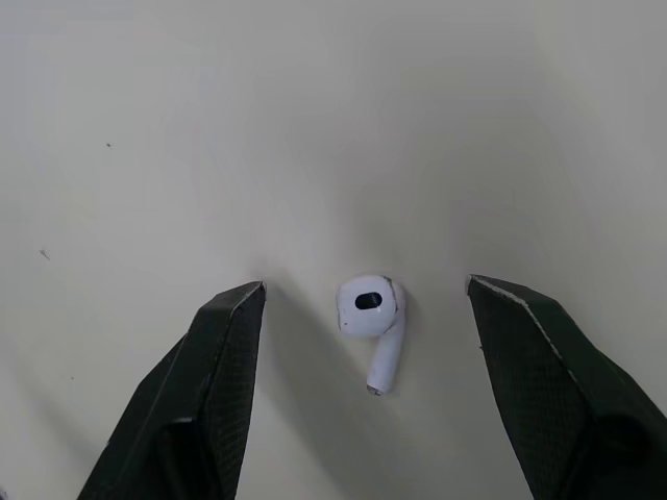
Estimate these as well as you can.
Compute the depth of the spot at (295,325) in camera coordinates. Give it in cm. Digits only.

10.7

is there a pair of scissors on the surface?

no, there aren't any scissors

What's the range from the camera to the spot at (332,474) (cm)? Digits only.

10.9

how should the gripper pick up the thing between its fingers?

close the fingers gently around it so it doesn't get squashed or slip away.

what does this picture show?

a single white earbud lies on a plain pale surface between the two dark fingers of a gripper.

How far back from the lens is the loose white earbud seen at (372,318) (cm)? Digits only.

10.0

